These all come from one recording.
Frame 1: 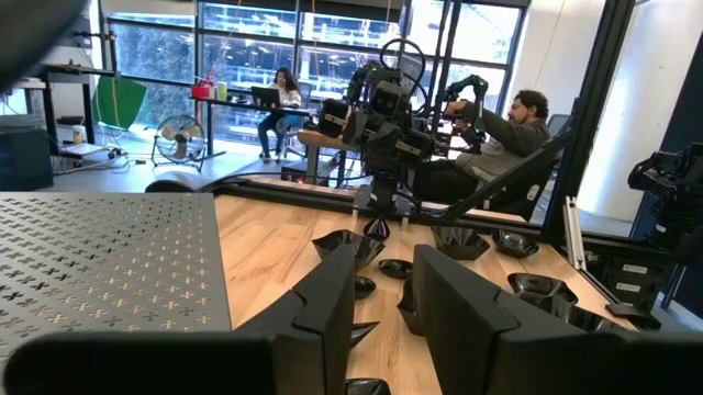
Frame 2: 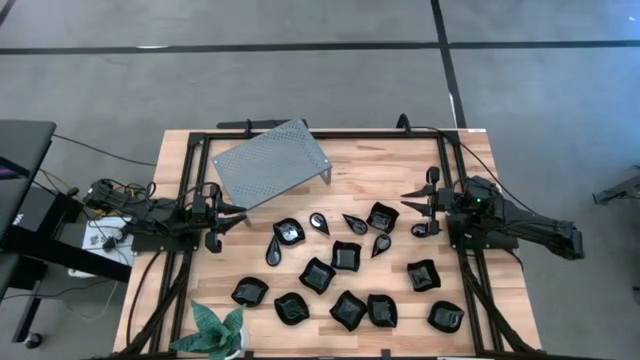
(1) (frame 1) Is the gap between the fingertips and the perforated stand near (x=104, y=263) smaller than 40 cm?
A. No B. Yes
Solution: B
